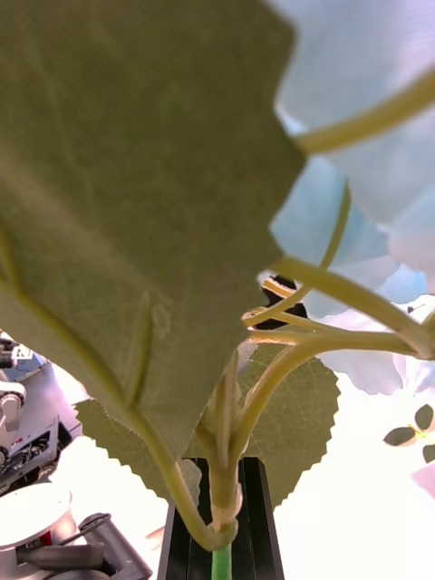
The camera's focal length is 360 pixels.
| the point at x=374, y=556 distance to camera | 39.7 cm |
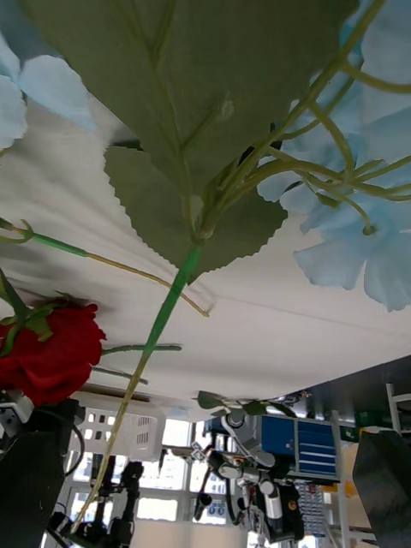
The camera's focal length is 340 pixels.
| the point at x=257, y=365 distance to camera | 41.9 cm |
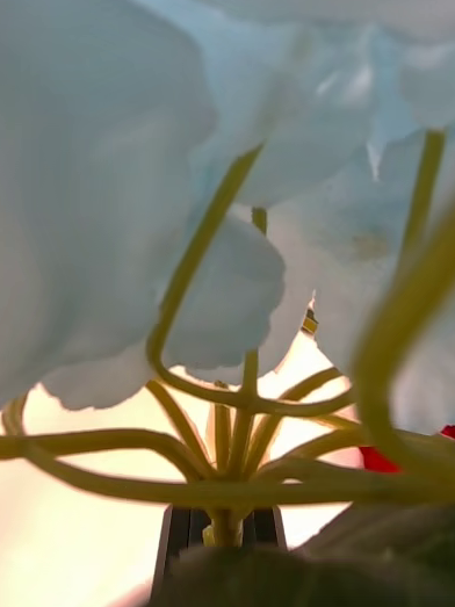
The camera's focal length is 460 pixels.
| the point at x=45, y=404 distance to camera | 45.8 cm |
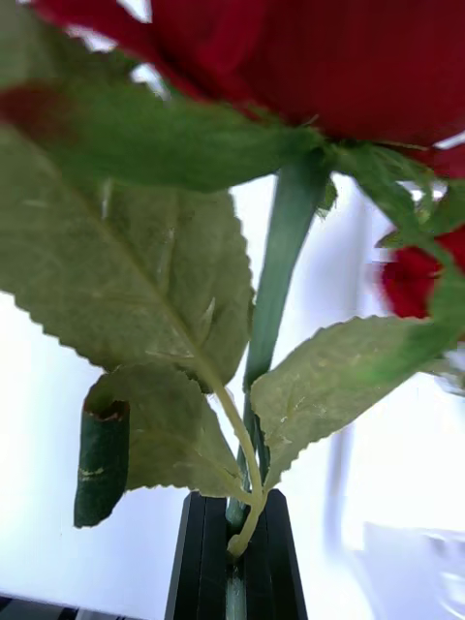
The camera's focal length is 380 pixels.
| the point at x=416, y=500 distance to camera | 36.6 cm |
